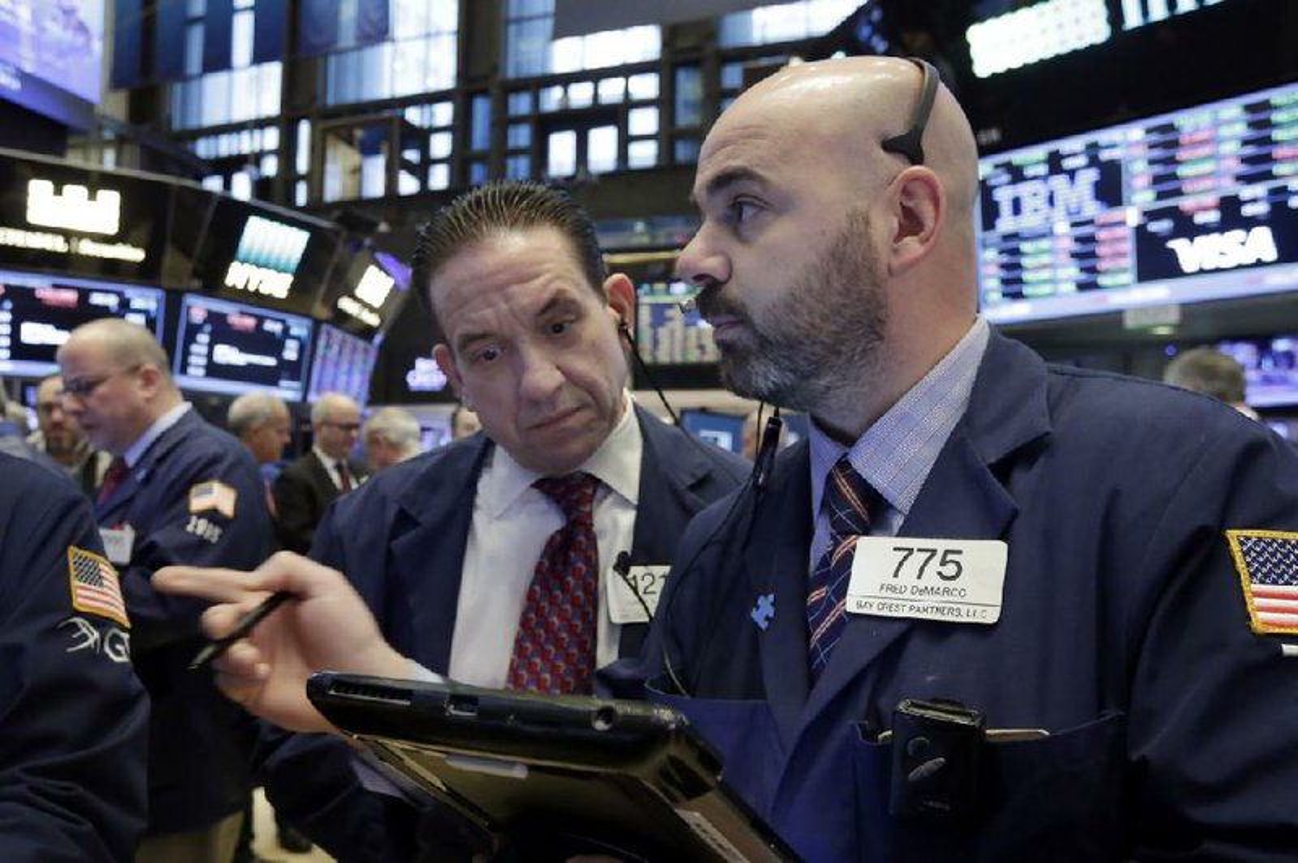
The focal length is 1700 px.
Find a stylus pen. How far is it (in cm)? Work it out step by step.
Position in the image: (239, 630)
Endpoints: (190, 670), (287, 592)
Size in pixels = sqrt((287 - 190)**2 + (670 - 592)**2) = 124 px
True size ~ 7.8 cm
Distance from the camera = focal length * true size / size in pixels = 1700 * 7.8 / 124 = 106.9 cm
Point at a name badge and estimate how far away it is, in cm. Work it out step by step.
Position in the image: (928, 579)
Endpoints: (852, 578), (1003, 581)
Size in pixels = sqrt((1003 - 852)**2 + (581 - 578)**2) = 151 px
True size ~ 9.1 cm
Distance from the camera = focal length * true size / size in pixels = 1700 * 9.1 / 151 = 102.5 cm
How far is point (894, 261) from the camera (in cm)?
108.9
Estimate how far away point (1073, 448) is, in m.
1.033
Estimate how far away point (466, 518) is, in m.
1.332
